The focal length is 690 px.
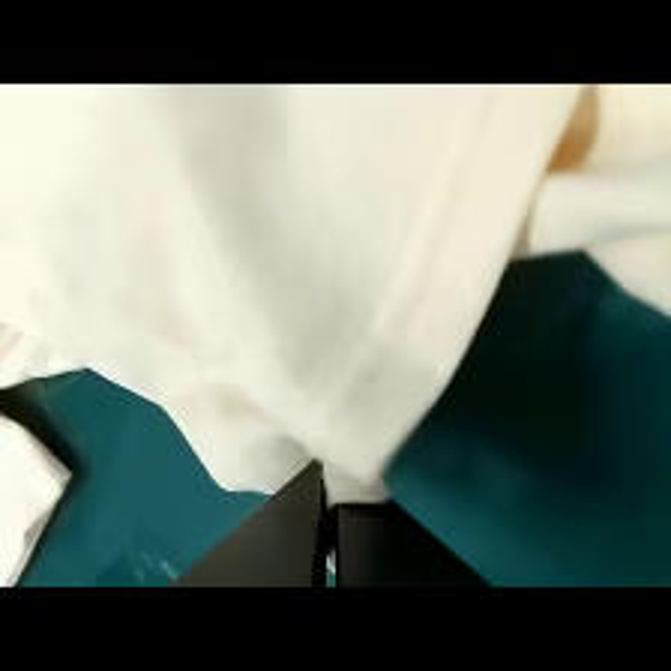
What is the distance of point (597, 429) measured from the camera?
0.469 ft

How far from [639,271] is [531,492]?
0.054 m

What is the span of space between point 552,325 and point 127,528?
16.0 cm

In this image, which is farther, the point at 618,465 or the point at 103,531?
the point at 103,531

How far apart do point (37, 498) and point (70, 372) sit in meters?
0.057

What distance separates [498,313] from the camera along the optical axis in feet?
0.476

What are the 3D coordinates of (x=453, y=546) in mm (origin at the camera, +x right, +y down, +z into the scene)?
(40, 43, 171)

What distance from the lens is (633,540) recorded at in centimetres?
14.7

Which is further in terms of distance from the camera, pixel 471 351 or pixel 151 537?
pixel 151 537

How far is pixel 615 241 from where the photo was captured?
12.7cm

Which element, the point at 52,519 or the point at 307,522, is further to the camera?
the point at 52,519

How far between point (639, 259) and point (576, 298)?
0.014 m

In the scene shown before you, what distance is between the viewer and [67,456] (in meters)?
0.242

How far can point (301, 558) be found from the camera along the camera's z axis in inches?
4.54

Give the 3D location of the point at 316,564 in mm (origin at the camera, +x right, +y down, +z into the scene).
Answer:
(5, 36, 128)

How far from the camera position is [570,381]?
0.142 m

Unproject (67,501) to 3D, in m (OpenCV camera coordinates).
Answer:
(-0.081, 0.047, 0.251)

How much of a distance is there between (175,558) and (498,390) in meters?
0.129

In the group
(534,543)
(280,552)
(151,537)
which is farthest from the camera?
(151,537)

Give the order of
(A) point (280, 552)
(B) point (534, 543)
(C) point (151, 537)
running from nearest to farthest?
1. (A) point (280, 552)
2. (B) point (534, 543)
3. (C) point (151, 537)

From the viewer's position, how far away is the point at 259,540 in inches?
4.66

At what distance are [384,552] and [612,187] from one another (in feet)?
0.245

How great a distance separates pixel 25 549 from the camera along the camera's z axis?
0.878 feet
